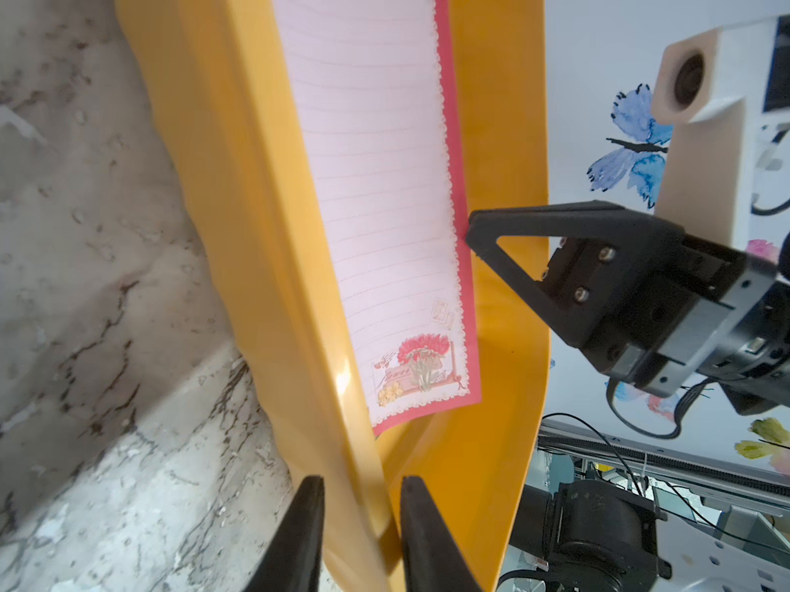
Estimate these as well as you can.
What three-part shift, in the hand's frame, reaches the stationery paper located at x=370, y=66?
A. right by 0.2 in, down by 4.2 in and forward by 3.7 in
B. right by 0.2 in, up by 4.2 in and forward by 3.7 in
Answer:
B
